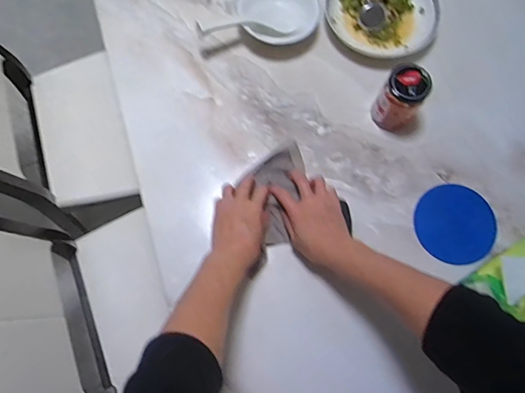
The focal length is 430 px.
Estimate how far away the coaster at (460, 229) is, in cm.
68.0
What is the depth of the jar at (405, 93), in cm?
68.0
